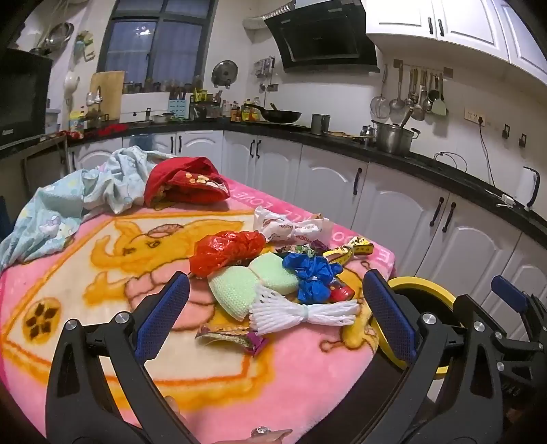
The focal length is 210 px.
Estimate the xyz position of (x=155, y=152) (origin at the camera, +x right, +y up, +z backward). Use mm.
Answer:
(-359, 198, -547)

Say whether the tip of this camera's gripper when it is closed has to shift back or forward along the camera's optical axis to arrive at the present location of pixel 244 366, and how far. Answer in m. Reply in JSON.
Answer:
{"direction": "forward", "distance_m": 0.053}

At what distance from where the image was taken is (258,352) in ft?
0.665

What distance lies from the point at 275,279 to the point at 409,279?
1.170ft

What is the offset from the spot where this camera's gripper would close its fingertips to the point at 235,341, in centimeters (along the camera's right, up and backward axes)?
(-4.1, -10.0, -6.6)

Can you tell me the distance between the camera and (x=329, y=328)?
0.242m

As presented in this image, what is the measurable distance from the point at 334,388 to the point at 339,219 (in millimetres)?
916

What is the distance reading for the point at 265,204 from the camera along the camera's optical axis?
594mm

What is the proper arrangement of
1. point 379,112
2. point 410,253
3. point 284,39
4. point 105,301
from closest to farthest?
point 105,301 → point 410,253 → point 379,112 → point 284,39

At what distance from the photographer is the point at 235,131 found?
1.510 m

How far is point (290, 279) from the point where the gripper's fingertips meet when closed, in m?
0.166

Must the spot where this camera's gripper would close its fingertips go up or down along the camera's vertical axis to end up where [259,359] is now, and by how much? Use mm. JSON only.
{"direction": "down", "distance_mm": 123}

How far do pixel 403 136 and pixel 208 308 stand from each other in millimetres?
1195

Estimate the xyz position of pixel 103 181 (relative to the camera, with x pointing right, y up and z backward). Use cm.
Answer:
(-42.8, 9.1, -39.8)

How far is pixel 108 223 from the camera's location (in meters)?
0.383

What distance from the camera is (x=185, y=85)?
1.682 metres

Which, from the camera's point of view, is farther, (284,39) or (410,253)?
(284,39)

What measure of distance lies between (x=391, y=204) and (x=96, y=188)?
3.404ft

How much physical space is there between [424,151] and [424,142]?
5.9 cm

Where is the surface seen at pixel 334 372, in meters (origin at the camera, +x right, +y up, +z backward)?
(0.069, -0.176, -0.183)

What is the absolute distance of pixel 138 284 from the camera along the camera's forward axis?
0.844 ft

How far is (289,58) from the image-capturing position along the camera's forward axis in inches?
57.14

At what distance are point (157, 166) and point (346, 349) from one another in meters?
0.552

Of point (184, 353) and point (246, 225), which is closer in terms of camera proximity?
point (184, 353)

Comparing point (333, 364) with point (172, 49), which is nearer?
point (333, 364)

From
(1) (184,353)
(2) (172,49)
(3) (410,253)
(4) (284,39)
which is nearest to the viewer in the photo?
(1) (184,353)

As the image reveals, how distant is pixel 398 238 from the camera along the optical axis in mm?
806
